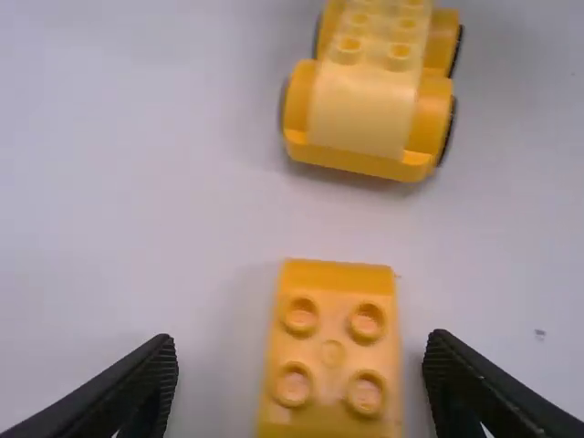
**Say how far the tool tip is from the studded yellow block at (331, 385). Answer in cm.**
1.5

